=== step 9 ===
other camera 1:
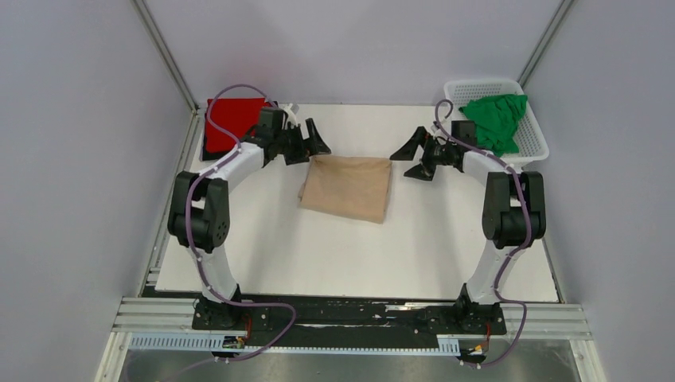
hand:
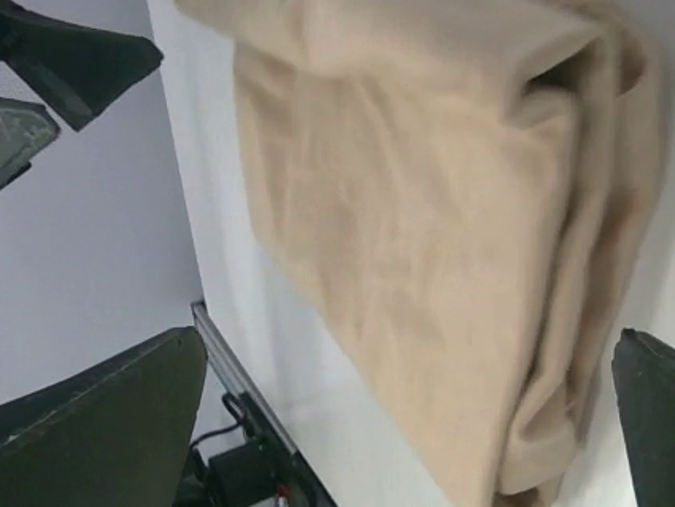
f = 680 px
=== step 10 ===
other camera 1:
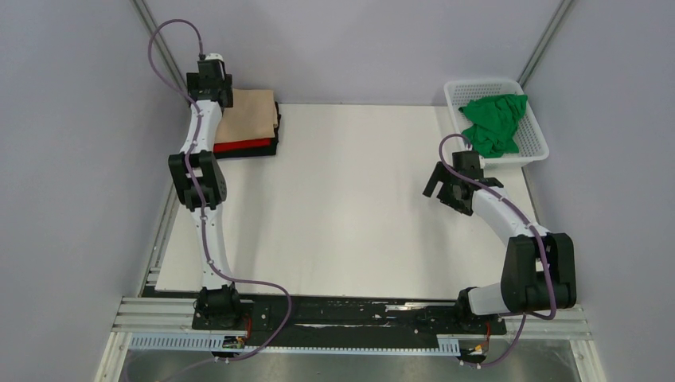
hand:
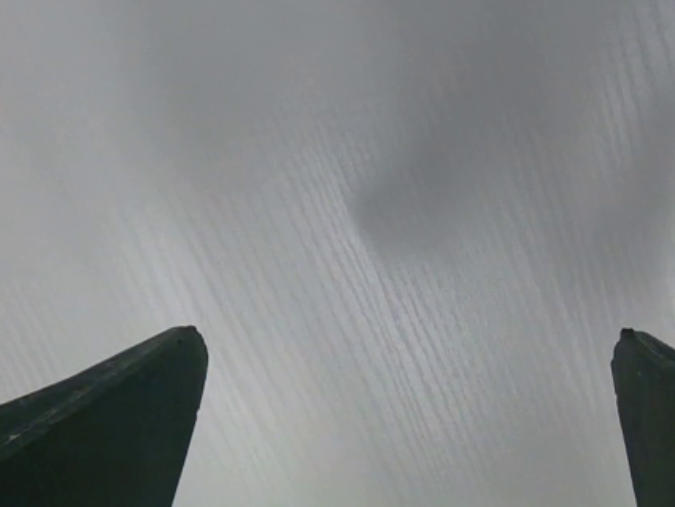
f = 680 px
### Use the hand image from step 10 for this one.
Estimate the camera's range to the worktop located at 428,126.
184 mm

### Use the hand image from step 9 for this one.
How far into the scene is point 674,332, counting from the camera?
194 mm

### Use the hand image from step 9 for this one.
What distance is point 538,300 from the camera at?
198 mm

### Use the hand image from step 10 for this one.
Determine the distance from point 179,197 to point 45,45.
59 mm

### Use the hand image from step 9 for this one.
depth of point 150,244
908 mm

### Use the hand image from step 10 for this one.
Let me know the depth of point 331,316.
212 mm

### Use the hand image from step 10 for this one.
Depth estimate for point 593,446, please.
196 mm

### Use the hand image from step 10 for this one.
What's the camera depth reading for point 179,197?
216 mm

